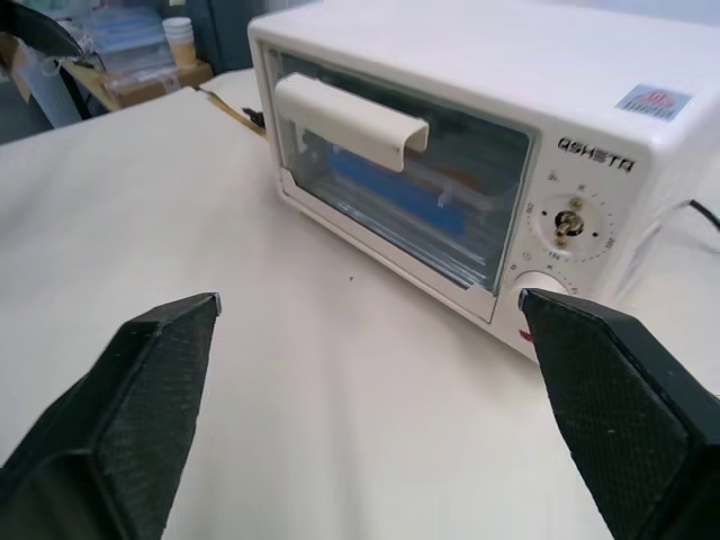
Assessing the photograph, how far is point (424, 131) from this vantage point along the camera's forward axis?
0.856ft

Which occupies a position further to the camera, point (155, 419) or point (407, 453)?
point (407, 453)

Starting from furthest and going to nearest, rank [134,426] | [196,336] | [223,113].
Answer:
[223,113]
[196,336]
[134,426]

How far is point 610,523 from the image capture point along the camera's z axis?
7.0 cm

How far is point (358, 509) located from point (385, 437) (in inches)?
1.88

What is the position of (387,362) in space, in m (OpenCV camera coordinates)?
(0.026, 0.072, 0.332)

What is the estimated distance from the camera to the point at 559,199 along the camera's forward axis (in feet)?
0.75

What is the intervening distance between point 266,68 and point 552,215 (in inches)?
10.49

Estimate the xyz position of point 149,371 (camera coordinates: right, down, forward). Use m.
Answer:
(-0.032, 0.016, 0.069)

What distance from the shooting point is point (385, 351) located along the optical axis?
13.33 inches

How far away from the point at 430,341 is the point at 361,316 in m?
0.06

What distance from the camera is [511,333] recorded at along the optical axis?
0.30 m

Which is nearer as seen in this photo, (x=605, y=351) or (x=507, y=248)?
(x=605, y=351)

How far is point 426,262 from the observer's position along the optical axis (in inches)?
13.77

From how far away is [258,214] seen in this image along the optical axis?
488 millimetres

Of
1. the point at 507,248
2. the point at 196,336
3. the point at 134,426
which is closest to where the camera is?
the point at 134,426

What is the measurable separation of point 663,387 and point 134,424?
76 millimetres

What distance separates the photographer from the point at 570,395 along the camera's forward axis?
0.08 metres

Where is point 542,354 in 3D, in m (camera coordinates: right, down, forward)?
(0.041, 0.019, 0.095)

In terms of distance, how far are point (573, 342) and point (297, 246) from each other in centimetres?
37.2

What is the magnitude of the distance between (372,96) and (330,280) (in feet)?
0.54

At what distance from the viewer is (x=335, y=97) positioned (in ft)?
0.97

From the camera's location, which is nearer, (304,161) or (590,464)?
(590,464)
